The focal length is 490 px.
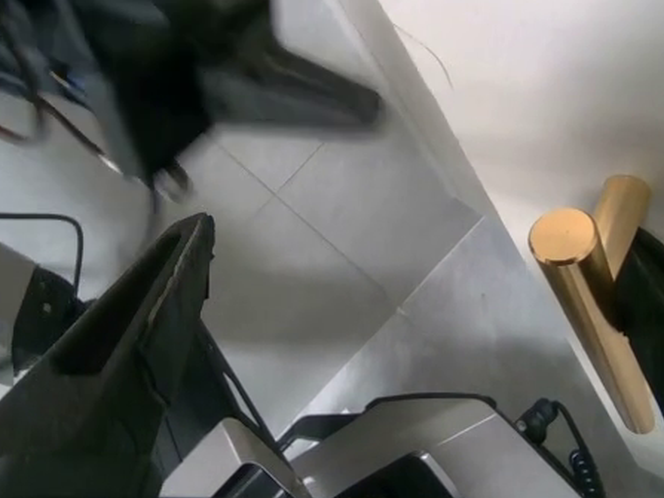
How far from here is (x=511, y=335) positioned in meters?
0.814

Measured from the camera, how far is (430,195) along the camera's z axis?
73.6 centimetres

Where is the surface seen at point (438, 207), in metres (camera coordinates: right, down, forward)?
(0.170, -0.066, 0.760)

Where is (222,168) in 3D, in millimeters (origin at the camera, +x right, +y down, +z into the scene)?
(-130, -96, 593)

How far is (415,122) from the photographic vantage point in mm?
644

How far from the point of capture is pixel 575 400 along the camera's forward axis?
710 millimetres

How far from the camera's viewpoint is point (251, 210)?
632mm

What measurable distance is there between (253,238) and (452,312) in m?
0.436

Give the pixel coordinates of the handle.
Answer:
(593, 298)

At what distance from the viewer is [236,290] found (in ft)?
2.318

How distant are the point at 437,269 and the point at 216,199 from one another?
1.363ft

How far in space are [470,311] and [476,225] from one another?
0.170 m

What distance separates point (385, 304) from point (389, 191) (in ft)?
0.762

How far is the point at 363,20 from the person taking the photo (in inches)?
21.49

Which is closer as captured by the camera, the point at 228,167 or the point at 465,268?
the point at 228,167

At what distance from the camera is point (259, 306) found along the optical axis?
29.34 inches
